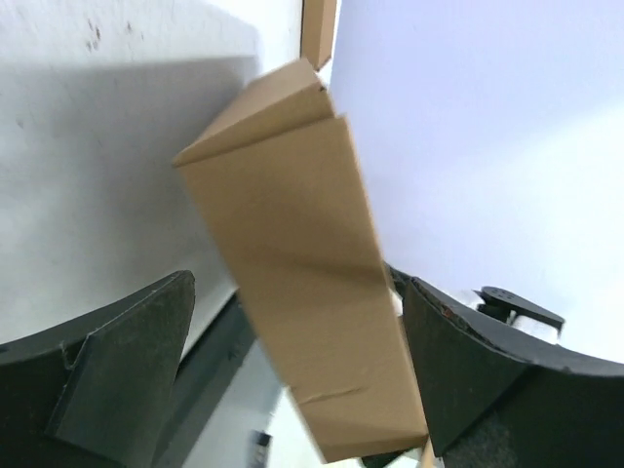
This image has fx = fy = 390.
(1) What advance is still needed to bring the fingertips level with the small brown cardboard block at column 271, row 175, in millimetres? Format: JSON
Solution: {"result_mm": 26}
